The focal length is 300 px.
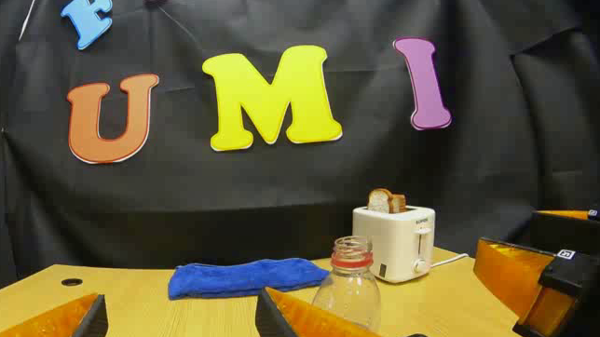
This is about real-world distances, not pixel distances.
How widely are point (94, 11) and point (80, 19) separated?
0.07 m

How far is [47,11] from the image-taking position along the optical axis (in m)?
0.75

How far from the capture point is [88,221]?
64.0cm

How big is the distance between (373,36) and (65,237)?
1169mm

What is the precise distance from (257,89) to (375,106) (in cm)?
32.7

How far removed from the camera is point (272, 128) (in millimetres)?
739

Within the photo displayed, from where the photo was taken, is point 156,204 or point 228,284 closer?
point 228,284

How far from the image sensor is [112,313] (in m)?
0.38

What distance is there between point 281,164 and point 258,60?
32.9 centimetres

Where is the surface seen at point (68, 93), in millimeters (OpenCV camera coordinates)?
(-721, -294, 706)

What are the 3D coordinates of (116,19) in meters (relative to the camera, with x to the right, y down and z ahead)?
(-0.590, -0.630, 0.777)

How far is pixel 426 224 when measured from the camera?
1.849ft

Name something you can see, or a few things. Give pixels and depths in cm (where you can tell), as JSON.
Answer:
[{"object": "white toaster", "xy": [395, 242], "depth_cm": 55.5}, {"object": "clear uncapped water bottle", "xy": [350, 285]}, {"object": "wooden table", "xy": [197, 336], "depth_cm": 35.2}, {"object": "blue towel", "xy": [243, 277], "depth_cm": 56.5}]

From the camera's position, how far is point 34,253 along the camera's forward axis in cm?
60.5

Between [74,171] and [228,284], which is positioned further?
[74,171]

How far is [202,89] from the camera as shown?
0.75 meters

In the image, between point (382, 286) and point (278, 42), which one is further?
point (278, 42)

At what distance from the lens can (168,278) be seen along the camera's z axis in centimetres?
58.2
